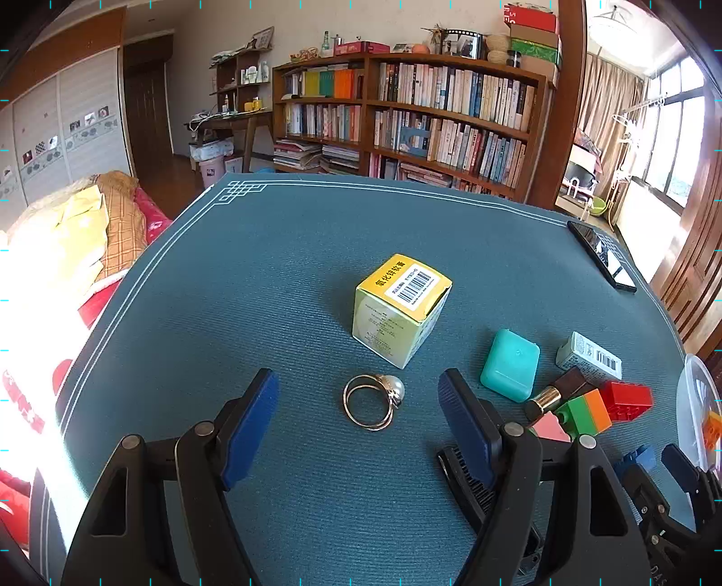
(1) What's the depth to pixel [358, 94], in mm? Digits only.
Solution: 1165
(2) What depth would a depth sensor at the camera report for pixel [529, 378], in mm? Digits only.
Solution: 159
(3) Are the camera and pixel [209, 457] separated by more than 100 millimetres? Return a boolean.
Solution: False
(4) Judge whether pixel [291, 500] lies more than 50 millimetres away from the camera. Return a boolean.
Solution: True
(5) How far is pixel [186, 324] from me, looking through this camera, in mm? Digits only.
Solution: 196
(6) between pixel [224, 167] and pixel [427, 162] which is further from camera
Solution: pixel [224, 167]
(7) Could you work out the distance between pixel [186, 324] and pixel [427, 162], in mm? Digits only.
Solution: 1212
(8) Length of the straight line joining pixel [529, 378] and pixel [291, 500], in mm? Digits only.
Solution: 168
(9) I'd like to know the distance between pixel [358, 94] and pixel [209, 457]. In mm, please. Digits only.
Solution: 1581
